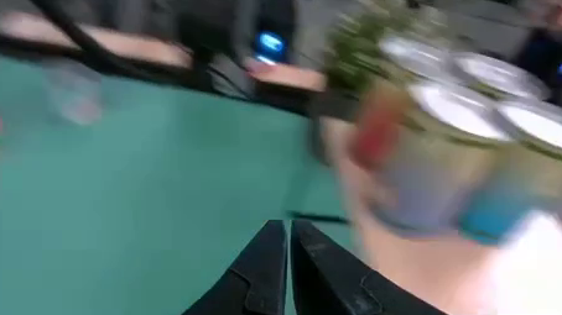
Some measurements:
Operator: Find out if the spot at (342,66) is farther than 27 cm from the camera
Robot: Yep
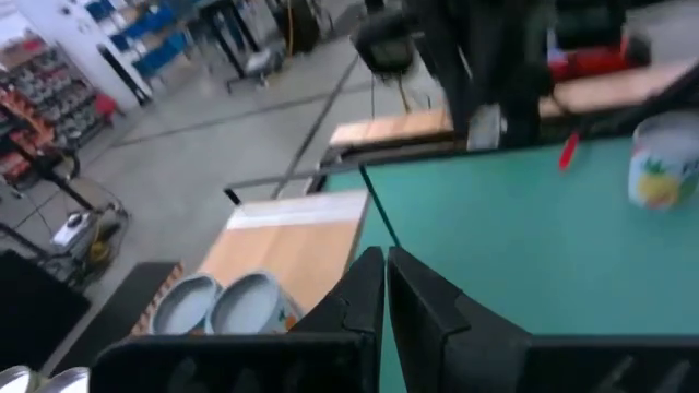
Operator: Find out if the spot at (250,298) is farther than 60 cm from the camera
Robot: Nope
